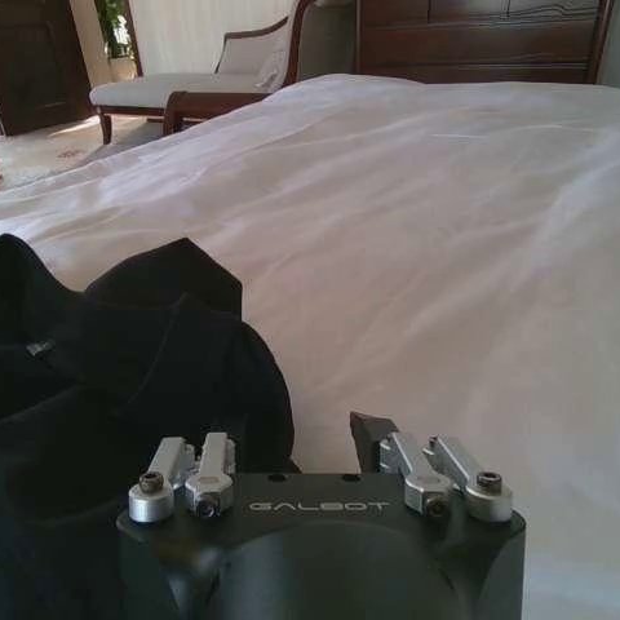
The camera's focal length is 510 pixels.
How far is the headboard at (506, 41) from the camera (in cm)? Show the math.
Actual size ≈ 107.9 cm
Endpoints: (358, 41), (603, 41)
Size in pixels = 603 − 358 = 245 px
Depth = focal length × actual size / size in pixels = 510 × 107.9 / 245 = 224.6 cm
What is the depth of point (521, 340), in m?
0.30
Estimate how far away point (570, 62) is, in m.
2.14
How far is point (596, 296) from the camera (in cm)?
32.6
